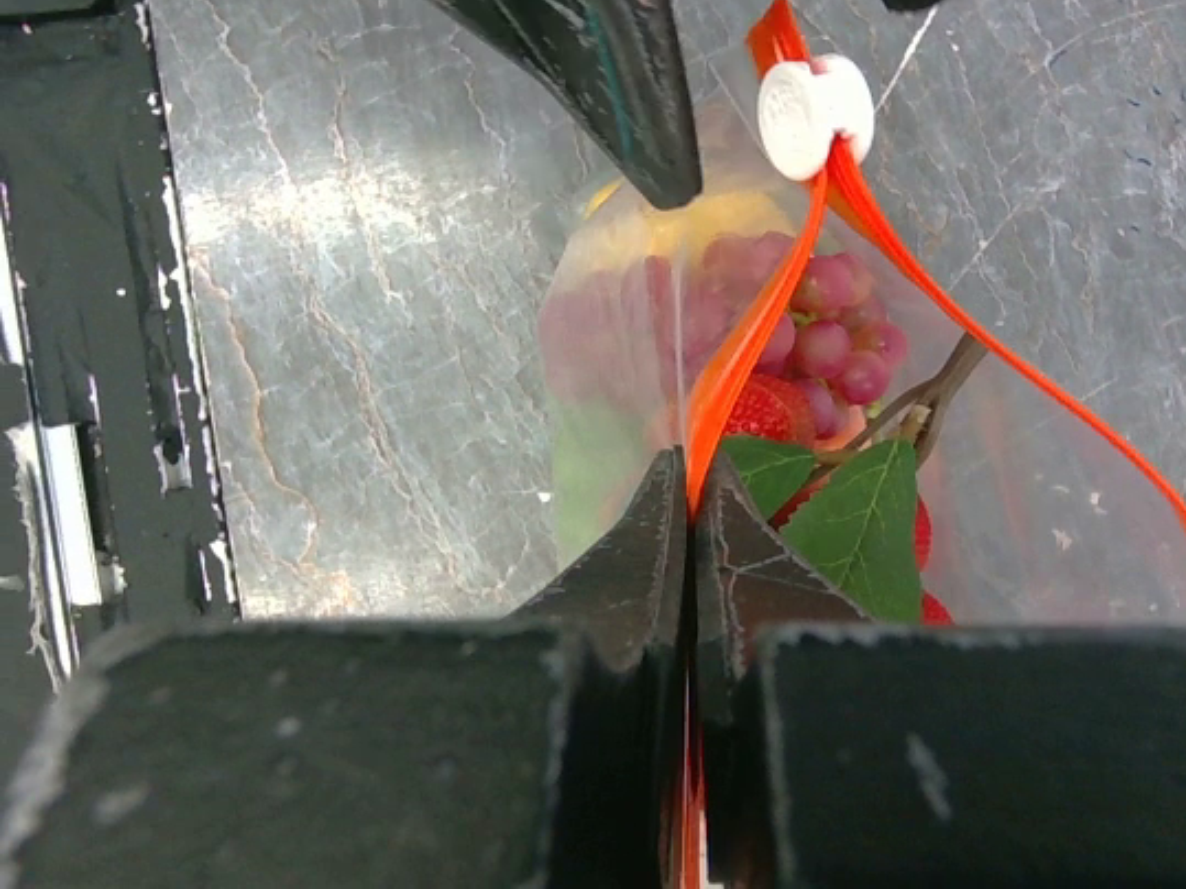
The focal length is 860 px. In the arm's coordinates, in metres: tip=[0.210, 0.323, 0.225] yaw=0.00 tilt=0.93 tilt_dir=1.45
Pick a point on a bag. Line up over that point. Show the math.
Bag: at (1015, 513)
Going straight down, the gripper lands at: (618, 421)
Gap right in the picture ~ 0.178 m
Gap up in the picture ~ -0.043 m
Picture right, in the arm's axes = (cos(yaw), sin(yaw)) = (cos(0.00), sin(0.00)) = (1.000, 0.000)
Picture up, in the arm's axes = (-sin(yaw), cos(yaw)) = (0.000, 1.000)
Move = gap right * picture right + gap up * picture up = 0.178 * (1.000, 0.000) + (-0.043) * (0.000, 1.000) = (0.178, -0.043) m
New position = tip + move = (0.210, 0.323) + (0.178, -0.043) = (0.388, 0.280) m
Length of the move = sqrt(0.178**2 + (-0.043)**2) = 0.183 m
Lined up already (within 0.02 m)? 0.183 >= 0.02, so no
